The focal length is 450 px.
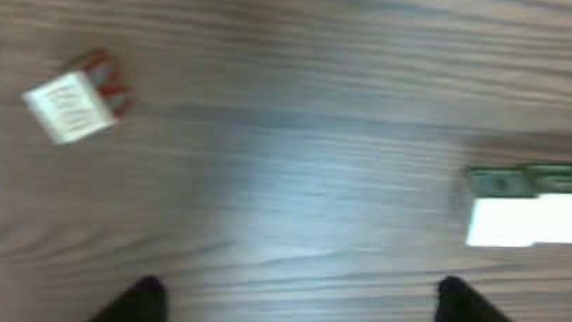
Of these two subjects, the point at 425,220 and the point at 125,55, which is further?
the point at 425,220

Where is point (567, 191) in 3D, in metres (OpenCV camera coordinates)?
(0.139, 0.015, 0.220)

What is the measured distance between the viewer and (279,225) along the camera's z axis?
10.94 inches

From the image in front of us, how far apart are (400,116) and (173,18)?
125mm

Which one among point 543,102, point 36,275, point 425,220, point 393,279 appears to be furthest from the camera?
point 36,275

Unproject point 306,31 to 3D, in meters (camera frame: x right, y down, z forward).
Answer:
(0.010, -0.063, 0.217)

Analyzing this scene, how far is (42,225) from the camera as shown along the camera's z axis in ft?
0.955

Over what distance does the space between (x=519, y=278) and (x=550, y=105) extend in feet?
0.389

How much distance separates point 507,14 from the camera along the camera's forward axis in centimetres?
20.6

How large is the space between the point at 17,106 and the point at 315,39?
0.553 ft

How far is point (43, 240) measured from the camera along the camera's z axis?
0.298 meters

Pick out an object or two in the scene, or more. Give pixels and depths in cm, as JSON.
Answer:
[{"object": "single block", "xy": [75, 110], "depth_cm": 21.4}]

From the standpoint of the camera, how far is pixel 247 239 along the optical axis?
0.285m

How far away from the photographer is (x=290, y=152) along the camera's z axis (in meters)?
0.252

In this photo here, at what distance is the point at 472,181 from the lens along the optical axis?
0.784 feet

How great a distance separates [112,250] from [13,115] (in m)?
0.103

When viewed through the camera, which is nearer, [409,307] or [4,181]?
[4,181]

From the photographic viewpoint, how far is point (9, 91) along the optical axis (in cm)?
24.6
